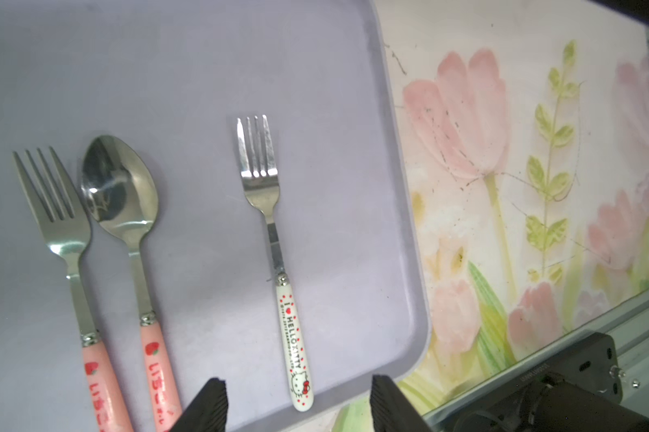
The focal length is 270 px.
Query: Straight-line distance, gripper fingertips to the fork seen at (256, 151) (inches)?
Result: 5.4in from the fingertips.
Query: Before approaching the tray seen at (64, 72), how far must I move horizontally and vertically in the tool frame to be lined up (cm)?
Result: Move 13.0cm to the left and 9.7cm up.
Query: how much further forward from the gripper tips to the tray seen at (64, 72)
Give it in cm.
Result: 11.1cm forward.
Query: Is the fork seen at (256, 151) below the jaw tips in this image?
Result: No.
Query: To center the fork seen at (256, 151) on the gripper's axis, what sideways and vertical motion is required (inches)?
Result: You'd move 1.1in to the left and 2.2in up.
